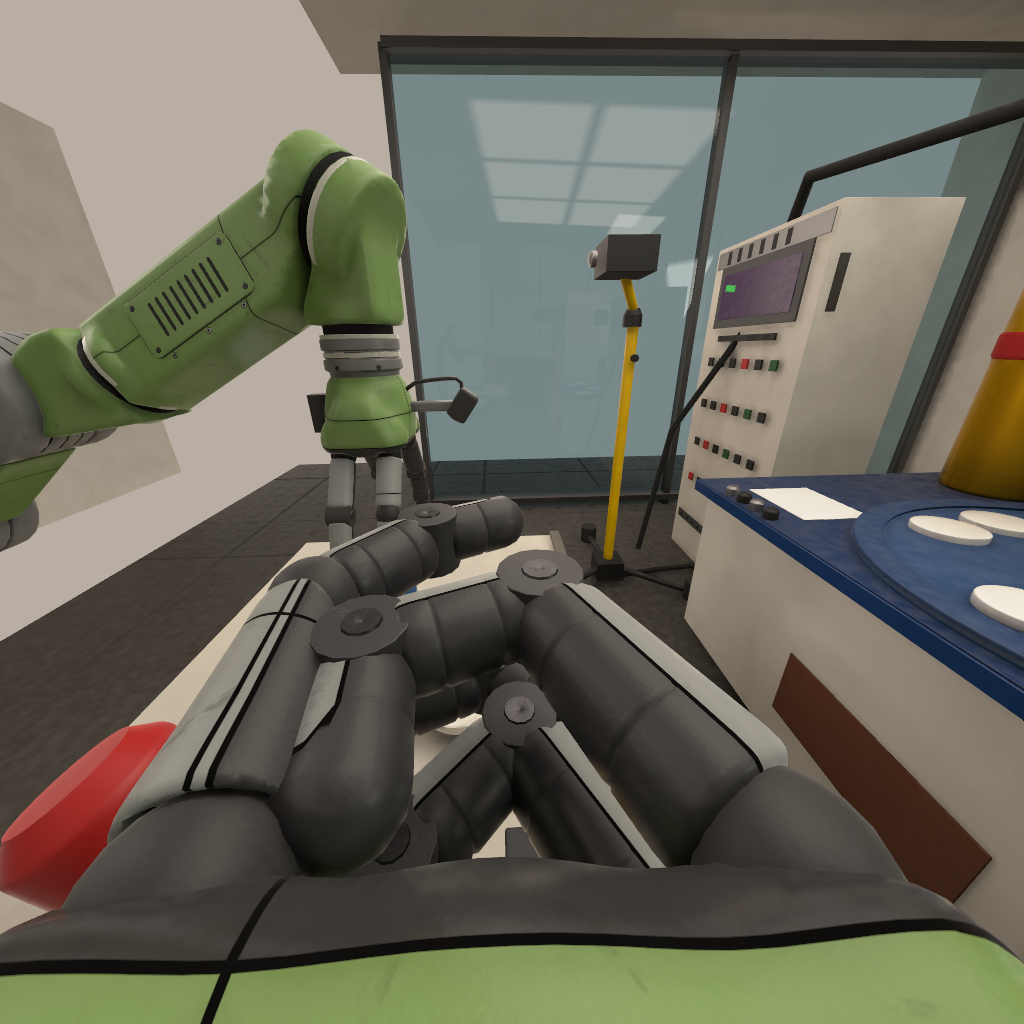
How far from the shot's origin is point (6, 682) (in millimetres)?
1694

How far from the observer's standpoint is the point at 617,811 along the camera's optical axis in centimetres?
6.9

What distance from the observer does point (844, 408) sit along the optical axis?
5.539 ft

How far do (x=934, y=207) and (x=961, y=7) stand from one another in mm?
2403

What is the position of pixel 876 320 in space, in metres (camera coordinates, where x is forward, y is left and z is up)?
(1.551, -1.485, 0.780)

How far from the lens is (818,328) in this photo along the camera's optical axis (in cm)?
155.4

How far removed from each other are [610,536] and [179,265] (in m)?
2.185

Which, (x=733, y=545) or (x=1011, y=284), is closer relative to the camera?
(x=733, y=545)

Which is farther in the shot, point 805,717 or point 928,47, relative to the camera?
point 928,47

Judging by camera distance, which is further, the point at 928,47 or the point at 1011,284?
the point at 1011,284

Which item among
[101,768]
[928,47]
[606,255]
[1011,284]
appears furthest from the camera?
[1011,284]

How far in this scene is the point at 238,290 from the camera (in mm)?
260

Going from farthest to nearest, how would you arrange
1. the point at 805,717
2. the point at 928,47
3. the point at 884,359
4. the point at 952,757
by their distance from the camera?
the point at 928,47, the point at 884,359, the point at 805,717, the point at 952,757

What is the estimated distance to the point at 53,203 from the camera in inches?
133.15

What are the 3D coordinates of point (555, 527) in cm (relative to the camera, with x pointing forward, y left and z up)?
(307.0, -35.1, -12.5)

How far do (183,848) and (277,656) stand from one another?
2.3 cm

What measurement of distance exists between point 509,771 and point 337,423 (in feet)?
0.883

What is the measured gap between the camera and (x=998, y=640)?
0.715 m

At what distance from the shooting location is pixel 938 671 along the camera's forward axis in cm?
81.4

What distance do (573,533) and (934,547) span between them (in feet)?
6.670

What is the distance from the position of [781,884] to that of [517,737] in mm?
60

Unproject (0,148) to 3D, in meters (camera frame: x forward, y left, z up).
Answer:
(3.027, 4.068, 2.891)

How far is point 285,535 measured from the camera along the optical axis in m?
3.009
